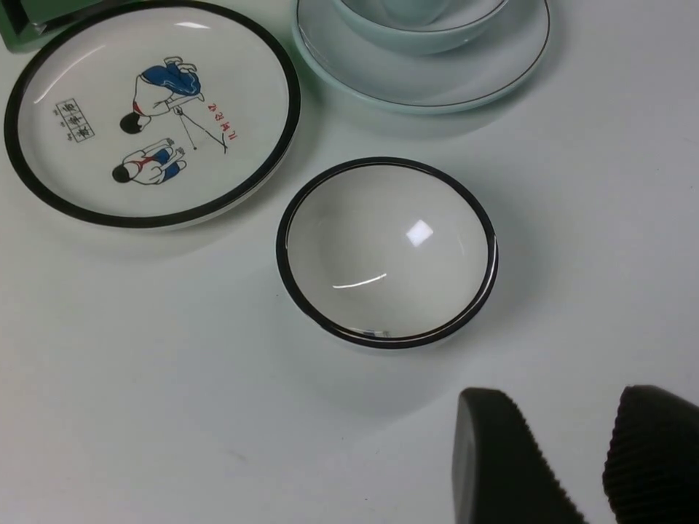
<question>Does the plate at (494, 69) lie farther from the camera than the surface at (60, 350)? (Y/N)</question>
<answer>Y</answer>
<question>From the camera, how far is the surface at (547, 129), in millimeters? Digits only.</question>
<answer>444</answer>
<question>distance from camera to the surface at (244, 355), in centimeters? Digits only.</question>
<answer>36</answer>
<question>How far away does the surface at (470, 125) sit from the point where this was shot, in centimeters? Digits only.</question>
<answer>44</answer>
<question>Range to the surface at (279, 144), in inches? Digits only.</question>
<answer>16</answer>
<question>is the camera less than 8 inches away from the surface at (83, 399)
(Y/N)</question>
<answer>N</answer>
